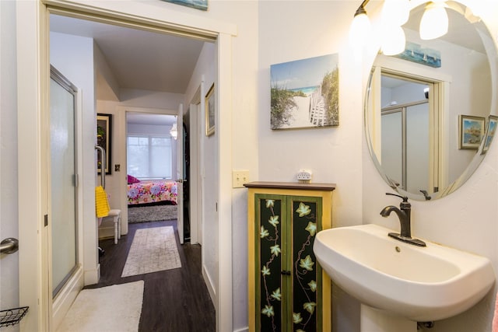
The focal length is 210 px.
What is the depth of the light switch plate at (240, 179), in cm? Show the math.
Endpoints: (240, 170), (240, 188)
Actual span ≈ 12.0 cm
Span in the image = 188 − 170 = 18 px
Depth = focal length × actual span ÷ span in the image = 210 × 12.0 ÷ 18 = 140.0 cm
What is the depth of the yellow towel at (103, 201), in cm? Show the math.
Endpoints: (100, 185), (102, 217)
Actual span ≈ 38.8 cm
Span in the image = √((102 − 100)² + (217 − 185)²) = 32 px
Depth = focal length × actual span ÷ span in the image = 210 × 38.8 ÷ 32 = 254.6 cm
